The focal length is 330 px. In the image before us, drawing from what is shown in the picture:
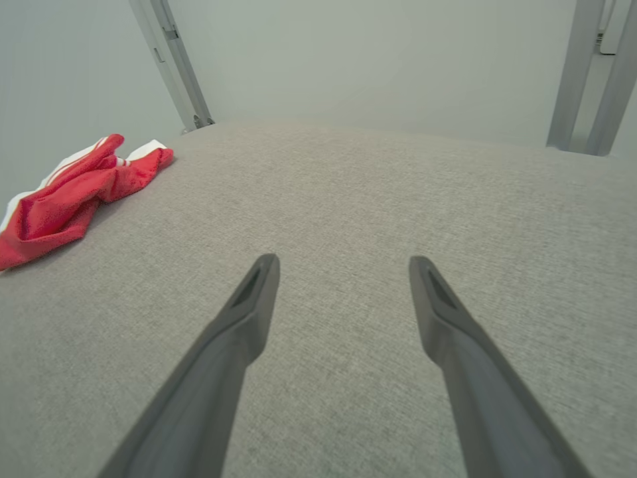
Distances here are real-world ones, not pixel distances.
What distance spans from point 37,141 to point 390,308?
88.6 centimetres

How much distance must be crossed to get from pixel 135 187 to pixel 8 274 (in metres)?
0.145

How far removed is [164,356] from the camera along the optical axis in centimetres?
19.8

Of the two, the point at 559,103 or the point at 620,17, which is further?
the point at 559,103

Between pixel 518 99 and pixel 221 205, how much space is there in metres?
0.530

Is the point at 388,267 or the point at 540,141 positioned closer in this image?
the point at 388,267

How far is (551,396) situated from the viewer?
13.3cm

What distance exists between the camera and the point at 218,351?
0.241ft

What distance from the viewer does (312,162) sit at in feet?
1.147

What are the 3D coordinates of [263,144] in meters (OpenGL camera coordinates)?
(-0.072, 0.124, -0.431)

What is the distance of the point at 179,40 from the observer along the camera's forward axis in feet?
3.082

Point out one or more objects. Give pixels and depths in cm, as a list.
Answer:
- garment (72, 198): 32.3 cm

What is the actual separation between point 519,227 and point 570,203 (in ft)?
0.164

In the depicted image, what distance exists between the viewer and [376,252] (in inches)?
8.66

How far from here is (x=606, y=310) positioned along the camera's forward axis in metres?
0.155

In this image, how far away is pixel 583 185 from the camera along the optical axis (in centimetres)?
24.1

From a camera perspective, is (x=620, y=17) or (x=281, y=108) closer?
(x=620, y=17)

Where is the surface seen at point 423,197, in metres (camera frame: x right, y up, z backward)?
(0.084, 0.033, -0.259)
